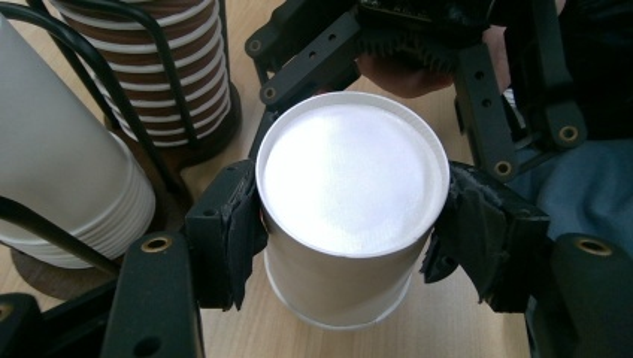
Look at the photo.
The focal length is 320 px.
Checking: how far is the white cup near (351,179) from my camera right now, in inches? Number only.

3.5

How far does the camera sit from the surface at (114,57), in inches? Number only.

6.8

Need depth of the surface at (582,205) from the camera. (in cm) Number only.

25.5

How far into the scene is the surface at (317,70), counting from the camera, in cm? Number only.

13.1

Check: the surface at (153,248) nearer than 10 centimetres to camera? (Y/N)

Y.

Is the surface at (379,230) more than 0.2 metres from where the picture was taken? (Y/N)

N.

